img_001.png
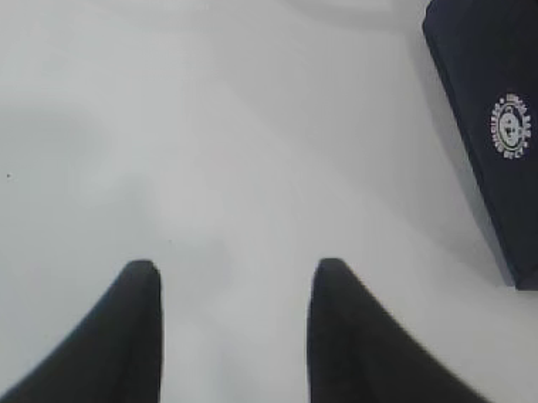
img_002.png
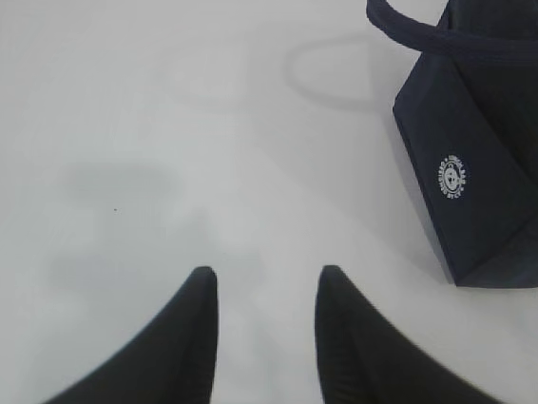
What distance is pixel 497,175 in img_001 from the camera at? Looks like 298 millimeters.
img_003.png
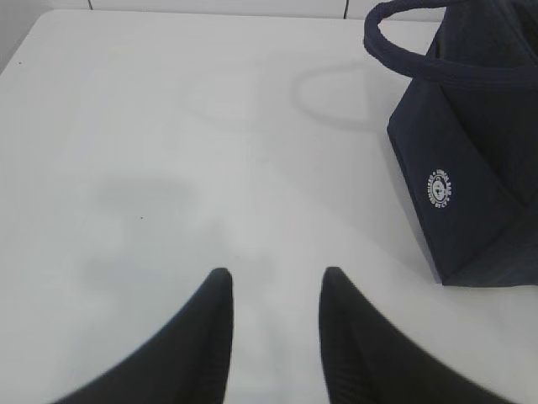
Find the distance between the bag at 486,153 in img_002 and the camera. The depth is 246 millimeters.
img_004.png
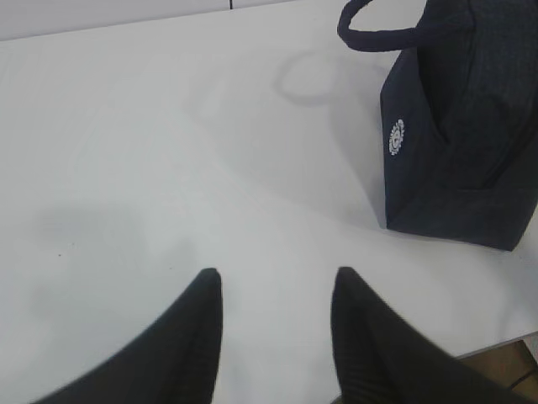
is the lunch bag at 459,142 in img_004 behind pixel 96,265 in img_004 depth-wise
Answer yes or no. No.
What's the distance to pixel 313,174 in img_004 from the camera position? 410 millimeters or so.
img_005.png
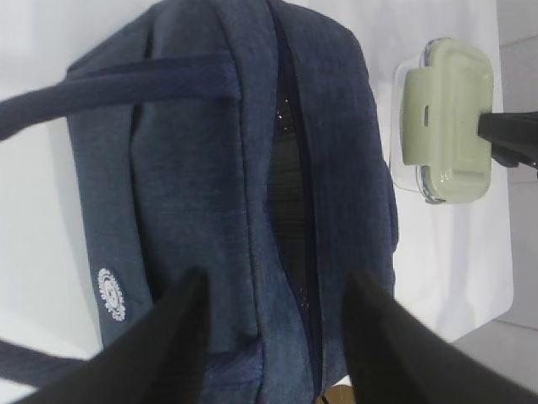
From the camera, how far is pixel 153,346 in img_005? Looks like 79 millimeters.
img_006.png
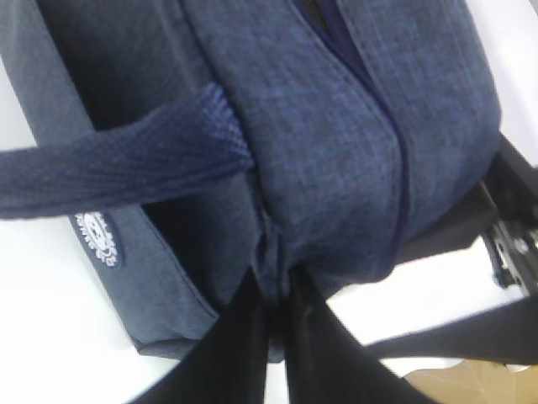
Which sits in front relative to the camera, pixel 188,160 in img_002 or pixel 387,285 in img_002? Pixel 387,285 in img_002 is the nearer one.
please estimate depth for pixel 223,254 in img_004 About 357 millimeters from the camera.
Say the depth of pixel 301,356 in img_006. It's 78 millimeters away.
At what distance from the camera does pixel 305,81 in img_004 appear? The camera is 496 millimeters from pixel 305,81 in img_004.
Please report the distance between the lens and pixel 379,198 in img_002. Its depth is about 332 millimeters.
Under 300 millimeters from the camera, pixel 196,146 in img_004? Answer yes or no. No.
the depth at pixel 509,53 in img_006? It's roughly 412 millimeters from the lens.
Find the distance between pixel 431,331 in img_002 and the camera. Somewhere near 277 millimeters.
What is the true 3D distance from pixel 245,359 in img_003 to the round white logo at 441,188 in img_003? Roughly 168 millimeters.
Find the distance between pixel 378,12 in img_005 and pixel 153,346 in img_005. 375 millimeters or so.
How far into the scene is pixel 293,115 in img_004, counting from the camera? Close to 460 millimeters.
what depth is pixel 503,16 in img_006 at Somewhere near 422 millimeters.
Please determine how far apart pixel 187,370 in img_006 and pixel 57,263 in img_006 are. About 171 millimeters.
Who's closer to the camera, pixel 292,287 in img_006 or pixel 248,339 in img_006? Pixel 248,339 in img_006 is the nearer one.
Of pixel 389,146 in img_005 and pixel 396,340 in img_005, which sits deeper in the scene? That's pixel 389,146 in img_005.
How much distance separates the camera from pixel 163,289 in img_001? It's 289 millimeters away.
